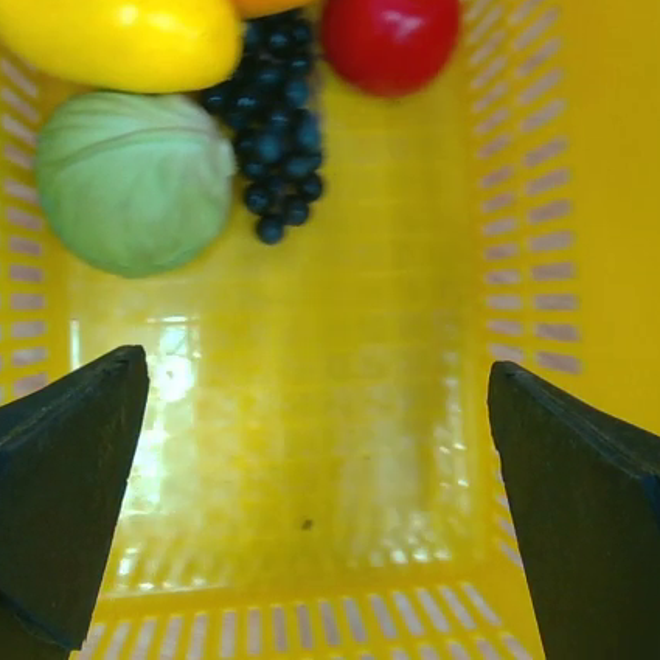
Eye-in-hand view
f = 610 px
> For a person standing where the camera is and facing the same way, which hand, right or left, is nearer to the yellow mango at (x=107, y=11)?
left
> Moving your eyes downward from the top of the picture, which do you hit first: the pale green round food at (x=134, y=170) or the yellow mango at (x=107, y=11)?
the yellow mango
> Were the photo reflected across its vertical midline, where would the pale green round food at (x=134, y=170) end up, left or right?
right
